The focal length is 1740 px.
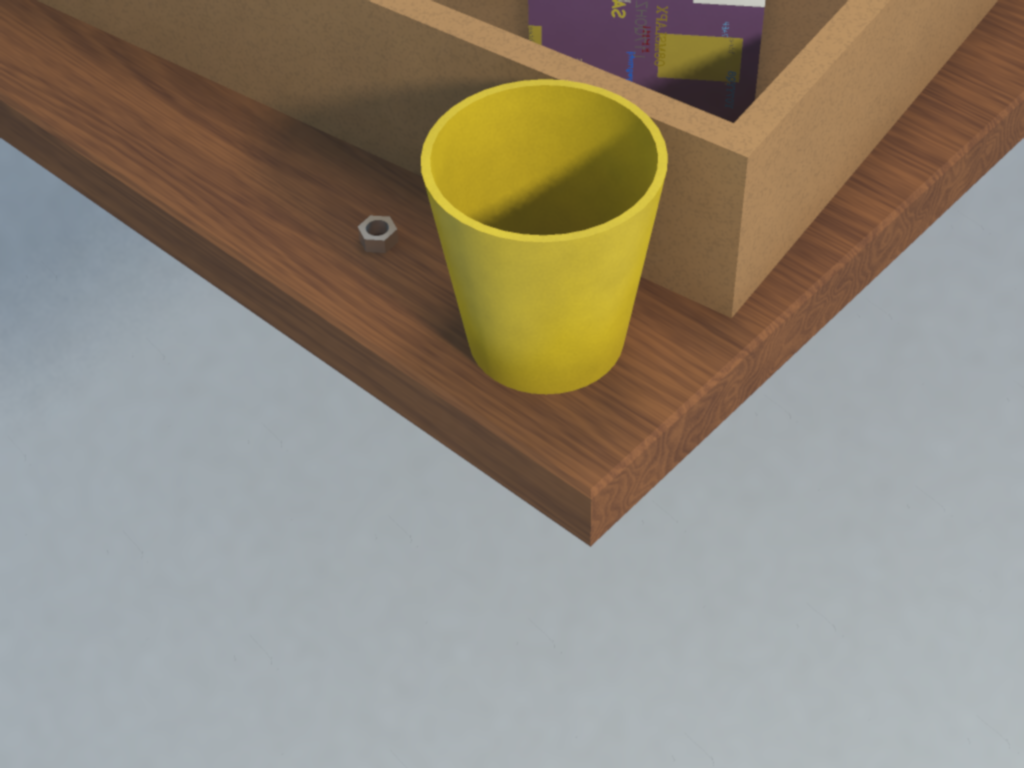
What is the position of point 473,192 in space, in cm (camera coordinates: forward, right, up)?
(59.1, -1.3, 6.5)

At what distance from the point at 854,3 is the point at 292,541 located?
92.6 cm

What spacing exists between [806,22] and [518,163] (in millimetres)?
195

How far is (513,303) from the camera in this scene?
0.556m

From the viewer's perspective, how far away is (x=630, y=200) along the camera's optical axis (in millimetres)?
584

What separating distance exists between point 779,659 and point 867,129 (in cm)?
77.1

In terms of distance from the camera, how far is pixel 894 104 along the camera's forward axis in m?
0.676

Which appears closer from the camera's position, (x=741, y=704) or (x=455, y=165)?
(x=455, y=165)

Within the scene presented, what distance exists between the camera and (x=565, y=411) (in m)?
0.591

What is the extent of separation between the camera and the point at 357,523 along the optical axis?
4.791ft

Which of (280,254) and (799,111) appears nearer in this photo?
(799,111)

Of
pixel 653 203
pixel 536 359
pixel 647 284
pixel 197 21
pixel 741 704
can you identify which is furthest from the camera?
pixel 741 704

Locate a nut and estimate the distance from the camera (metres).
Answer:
(378, 227), 0.650 metres

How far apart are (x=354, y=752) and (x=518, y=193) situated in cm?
80.1

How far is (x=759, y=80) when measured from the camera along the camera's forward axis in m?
0.703

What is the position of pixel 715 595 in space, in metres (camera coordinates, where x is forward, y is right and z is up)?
(1.403, 0.164, -0.171)

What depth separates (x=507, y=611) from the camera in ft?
4.584

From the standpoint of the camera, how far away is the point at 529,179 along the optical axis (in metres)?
0.601
